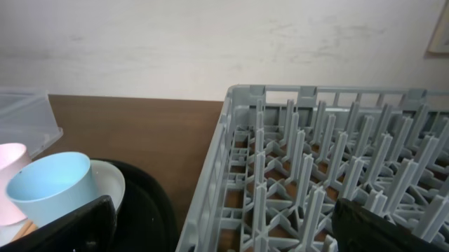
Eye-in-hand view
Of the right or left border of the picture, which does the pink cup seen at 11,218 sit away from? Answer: right
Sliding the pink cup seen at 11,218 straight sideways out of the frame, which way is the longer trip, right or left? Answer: right
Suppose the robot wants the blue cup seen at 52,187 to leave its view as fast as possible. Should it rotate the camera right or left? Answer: right
